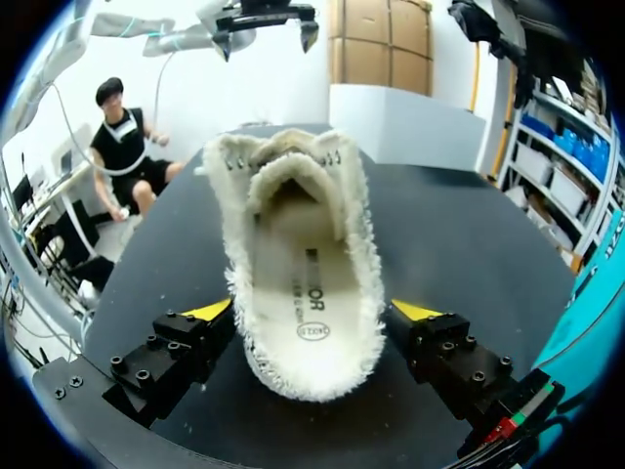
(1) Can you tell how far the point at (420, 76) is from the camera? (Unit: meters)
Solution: 1.064 meters
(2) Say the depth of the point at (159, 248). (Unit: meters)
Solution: 0.175 meters
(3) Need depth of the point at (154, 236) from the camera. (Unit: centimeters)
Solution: 18.9 centimeters
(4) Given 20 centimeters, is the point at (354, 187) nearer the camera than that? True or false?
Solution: true
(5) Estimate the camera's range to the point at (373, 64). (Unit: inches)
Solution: 39.9 inches
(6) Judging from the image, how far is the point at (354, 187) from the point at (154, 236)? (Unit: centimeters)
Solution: 22.4 centimeters
